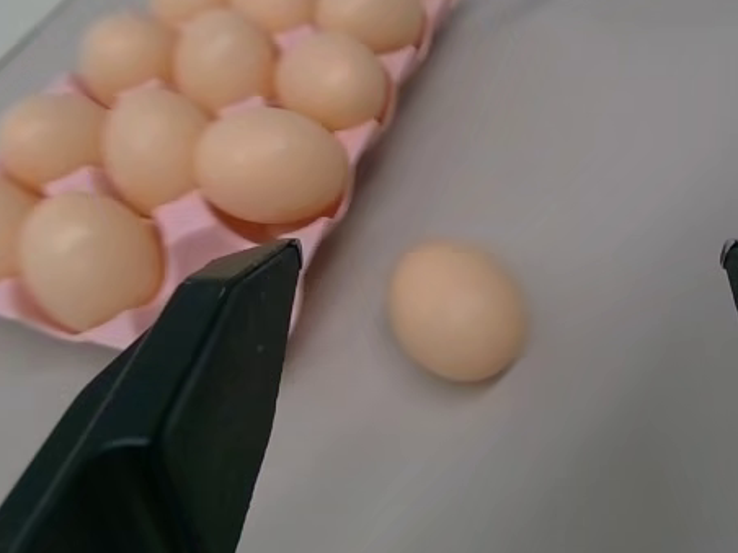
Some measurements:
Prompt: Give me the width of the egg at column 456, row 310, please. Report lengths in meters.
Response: Probably around 0.042 meters.

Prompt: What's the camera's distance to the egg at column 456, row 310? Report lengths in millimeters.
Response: 182 millimeters from the camera.

